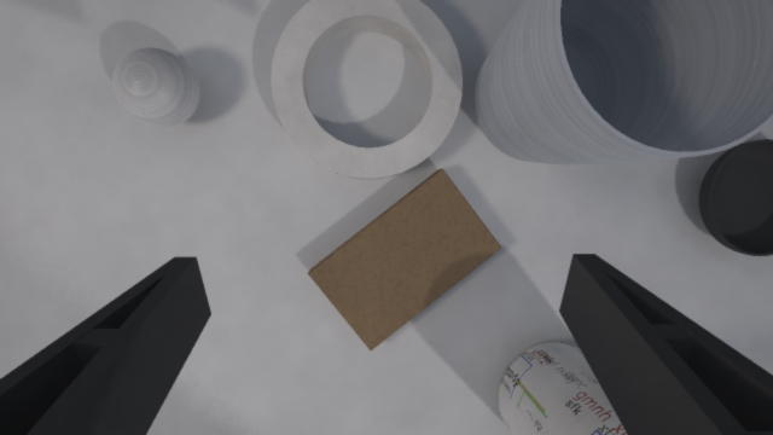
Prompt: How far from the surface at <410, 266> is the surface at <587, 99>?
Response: 6.3 in.

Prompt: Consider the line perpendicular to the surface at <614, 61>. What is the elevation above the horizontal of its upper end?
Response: 6 deg.

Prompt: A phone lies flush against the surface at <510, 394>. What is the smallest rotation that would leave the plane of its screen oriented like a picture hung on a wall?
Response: 0 deg.

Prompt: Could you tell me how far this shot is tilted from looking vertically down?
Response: 5 deg.

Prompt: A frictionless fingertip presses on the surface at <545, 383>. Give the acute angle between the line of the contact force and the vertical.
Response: 90 deg.

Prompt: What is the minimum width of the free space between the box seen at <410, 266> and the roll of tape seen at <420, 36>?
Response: 0.4 in.

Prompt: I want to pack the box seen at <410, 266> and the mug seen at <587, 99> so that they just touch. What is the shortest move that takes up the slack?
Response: 1.4 in.

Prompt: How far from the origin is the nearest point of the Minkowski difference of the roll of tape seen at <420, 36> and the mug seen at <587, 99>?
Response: 0.4 in.

